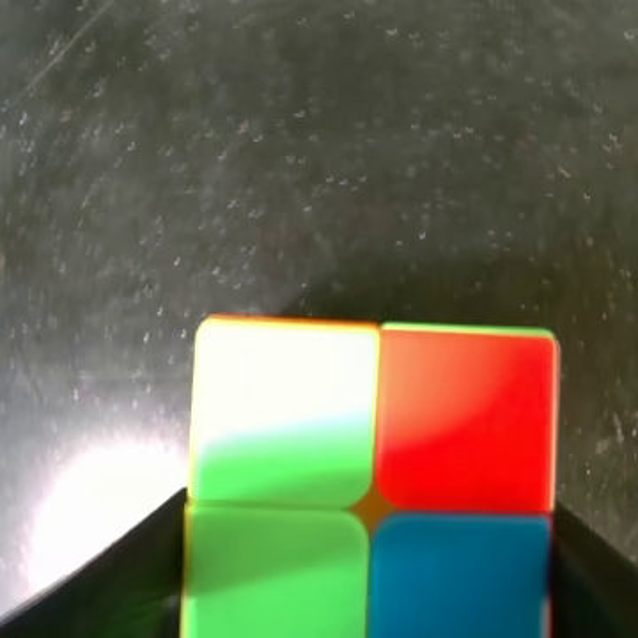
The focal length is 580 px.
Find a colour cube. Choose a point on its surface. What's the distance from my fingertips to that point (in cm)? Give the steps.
Where the fingertips would meet: pixel (367, 503), depth ≈ 9.9 cm
Colour cube: pixel (374, 427), depth ≈ 7.8 cm
Ahead = object depth − fingertip depth = 7.8 − 9.9 = -2.1 cm
Right of the fingertips ≈ 0.1 cm
Down from the fingertips ≈ -1.7 cm
Straight-line distance = √(ahead² + right² + down²) = √((-2.1)² + 0.1² + (-1.7)²) = 2.7 cm
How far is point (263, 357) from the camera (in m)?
0.079
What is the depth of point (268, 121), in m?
0.133
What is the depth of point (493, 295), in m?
0.131
